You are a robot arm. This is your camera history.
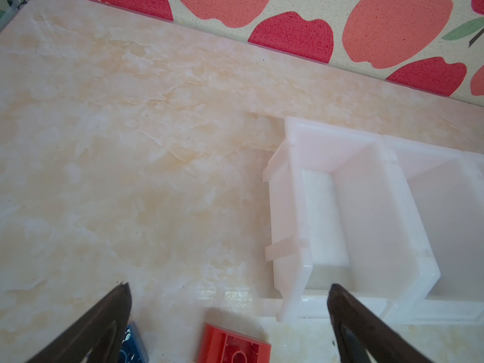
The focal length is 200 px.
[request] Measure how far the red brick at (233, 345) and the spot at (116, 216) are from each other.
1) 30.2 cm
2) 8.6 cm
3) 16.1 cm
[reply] 3) 16.1 cm
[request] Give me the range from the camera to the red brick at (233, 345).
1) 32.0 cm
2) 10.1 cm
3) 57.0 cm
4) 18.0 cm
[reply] 4) 18.0 cm
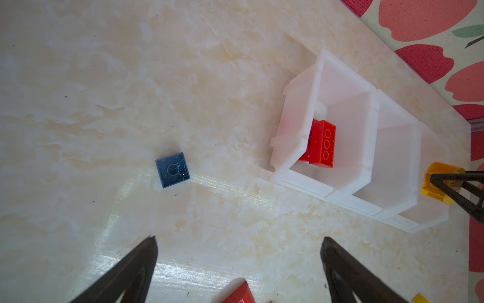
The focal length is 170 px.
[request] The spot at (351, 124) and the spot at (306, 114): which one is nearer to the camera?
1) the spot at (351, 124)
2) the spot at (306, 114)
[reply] 2) the spot at (306, 114)
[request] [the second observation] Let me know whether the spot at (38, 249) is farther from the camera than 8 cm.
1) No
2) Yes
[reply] 2) Yes
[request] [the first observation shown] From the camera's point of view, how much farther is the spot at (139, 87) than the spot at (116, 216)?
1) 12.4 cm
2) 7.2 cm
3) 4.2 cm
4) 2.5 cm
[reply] 2) 7.2 cm
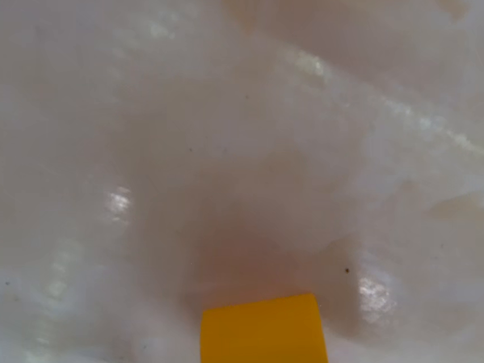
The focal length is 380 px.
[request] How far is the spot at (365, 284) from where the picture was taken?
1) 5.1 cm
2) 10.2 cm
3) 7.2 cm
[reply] 2) 10.2 cm
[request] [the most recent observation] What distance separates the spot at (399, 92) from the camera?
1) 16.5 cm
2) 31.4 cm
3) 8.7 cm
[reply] 3) 8.7 cm
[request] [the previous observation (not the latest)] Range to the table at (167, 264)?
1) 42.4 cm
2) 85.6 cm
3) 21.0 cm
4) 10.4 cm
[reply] 3) 21.0 cm
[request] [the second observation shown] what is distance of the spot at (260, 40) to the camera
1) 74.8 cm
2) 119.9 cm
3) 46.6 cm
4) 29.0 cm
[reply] 4) 29.0 cm
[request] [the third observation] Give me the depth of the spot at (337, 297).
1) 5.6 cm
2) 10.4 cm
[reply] 2) 10.4 cm
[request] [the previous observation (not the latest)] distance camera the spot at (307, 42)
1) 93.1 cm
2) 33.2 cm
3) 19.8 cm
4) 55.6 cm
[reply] 2) 33.2 cm
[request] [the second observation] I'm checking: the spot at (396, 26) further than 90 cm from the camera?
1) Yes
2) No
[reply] 2) No
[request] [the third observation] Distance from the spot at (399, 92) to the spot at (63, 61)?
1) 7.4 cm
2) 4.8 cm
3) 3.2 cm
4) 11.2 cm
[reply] 1) 7.4 cm
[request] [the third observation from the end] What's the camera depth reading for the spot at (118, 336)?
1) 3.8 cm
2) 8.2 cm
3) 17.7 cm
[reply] 2) 8.2 cm
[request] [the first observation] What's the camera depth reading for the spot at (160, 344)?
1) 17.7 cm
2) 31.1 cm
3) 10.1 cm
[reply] 1) 17.7 cm
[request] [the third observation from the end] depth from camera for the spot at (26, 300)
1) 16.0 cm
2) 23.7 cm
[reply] 1) 16.0 cm
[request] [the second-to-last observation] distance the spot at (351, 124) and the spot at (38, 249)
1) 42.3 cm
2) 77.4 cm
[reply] 1) 42.3 cm
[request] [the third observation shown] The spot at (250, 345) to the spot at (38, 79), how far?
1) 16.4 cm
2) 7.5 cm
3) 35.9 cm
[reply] 2) 7.5 cm
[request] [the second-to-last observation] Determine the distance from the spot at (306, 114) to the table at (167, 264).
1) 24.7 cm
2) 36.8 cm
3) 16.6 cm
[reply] 1) 24.7 cm
